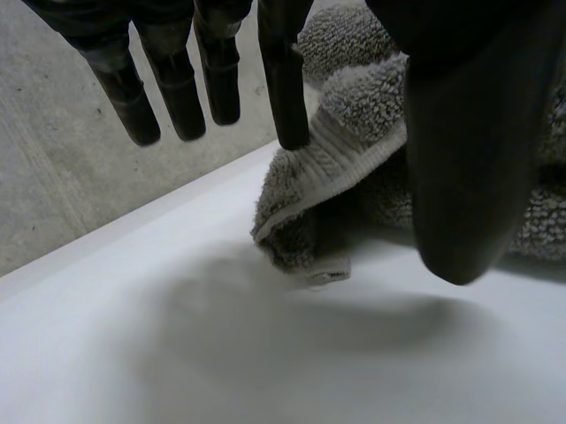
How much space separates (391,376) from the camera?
0.119 metres

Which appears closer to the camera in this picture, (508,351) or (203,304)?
(508,351)

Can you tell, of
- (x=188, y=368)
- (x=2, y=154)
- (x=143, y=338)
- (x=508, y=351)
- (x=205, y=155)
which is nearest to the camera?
(x=508, y=351)

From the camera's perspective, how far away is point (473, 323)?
5.15 inches

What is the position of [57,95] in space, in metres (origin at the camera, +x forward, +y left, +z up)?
(0.466, 0.308, 0.162)

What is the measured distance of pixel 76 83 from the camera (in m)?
0.483

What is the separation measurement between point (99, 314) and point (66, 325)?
0.89 inches

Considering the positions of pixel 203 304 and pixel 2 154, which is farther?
pixel 2 154

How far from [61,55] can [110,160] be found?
15.1 centimetres

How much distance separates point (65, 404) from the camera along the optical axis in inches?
6.06

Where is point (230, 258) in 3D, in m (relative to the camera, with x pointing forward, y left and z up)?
(0.247, 0.038, -0.031)

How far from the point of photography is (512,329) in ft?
0.405

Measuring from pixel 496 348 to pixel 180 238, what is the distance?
26.3 cm

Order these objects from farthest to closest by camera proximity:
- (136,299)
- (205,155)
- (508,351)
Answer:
(205,155)
(136,299)
(508,351)

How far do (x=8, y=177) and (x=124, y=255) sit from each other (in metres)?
0.237

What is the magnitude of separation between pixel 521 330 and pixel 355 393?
63 millimetres

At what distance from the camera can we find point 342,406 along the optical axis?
0.371ft

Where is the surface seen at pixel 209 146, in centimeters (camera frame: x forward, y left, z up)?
(62.9, 13.5, 12.5)

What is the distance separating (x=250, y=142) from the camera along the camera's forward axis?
695 mm

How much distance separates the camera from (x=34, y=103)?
17.69 inches

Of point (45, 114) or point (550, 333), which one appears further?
point (45, 114)

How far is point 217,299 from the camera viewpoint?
0.201 m

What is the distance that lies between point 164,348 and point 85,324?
0.277 feet
